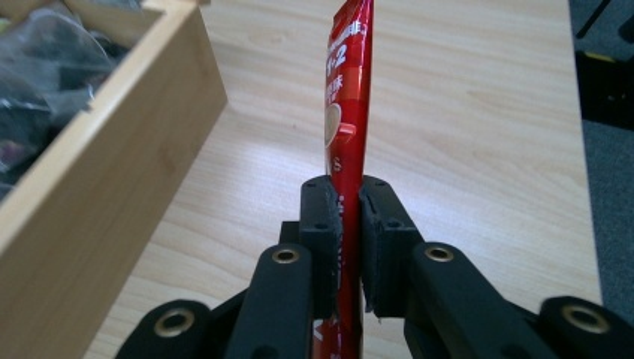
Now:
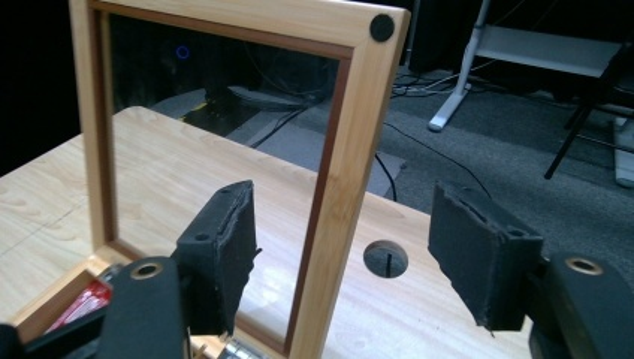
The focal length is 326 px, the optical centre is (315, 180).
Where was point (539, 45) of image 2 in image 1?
out of view
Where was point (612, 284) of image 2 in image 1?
on the gripper
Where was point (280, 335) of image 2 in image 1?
out of view
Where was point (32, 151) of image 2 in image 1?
out of view
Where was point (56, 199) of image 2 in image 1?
out of view
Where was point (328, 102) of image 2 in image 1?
out of view
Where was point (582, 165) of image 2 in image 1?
out of view
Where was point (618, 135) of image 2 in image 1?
out of view
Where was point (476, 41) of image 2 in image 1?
out of view
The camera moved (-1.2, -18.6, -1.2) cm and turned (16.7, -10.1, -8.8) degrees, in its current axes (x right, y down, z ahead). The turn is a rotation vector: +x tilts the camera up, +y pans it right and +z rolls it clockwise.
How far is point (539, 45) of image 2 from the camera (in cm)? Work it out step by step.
Match in image 1: out of view, so can't triangulate
Depth ≈ 148.1 cm
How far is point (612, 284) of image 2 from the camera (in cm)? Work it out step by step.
Match in image 1: it moves with the camera, so can't triangulate
Depth ≈ 5.8 cm
